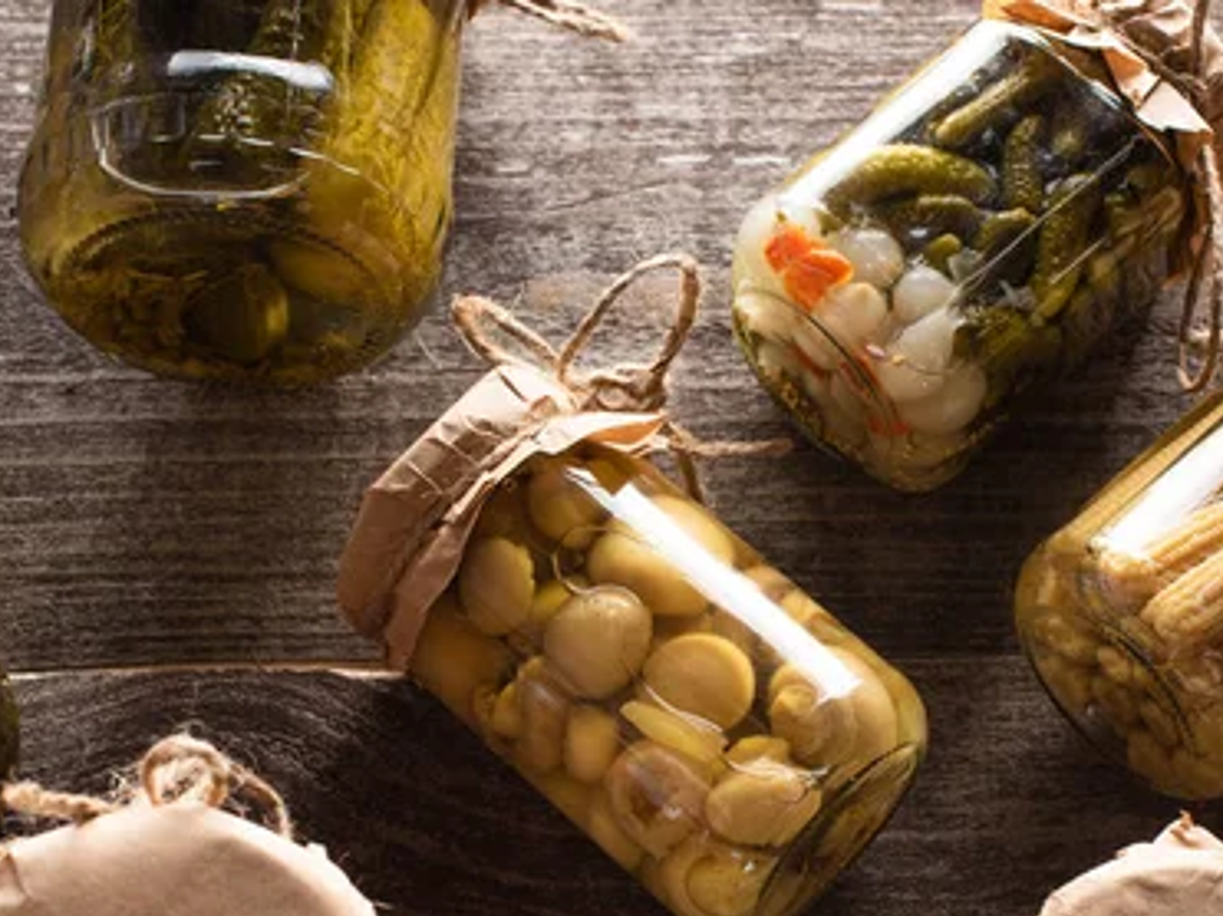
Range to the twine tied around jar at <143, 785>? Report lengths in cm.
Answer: 61.7
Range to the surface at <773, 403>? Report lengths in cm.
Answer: 75.4
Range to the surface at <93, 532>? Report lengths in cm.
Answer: 74.1
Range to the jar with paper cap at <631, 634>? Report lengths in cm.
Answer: 67.2
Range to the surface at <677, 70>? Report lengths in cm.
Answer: 77.2
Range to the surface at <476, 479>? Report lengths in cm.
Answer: 67.5
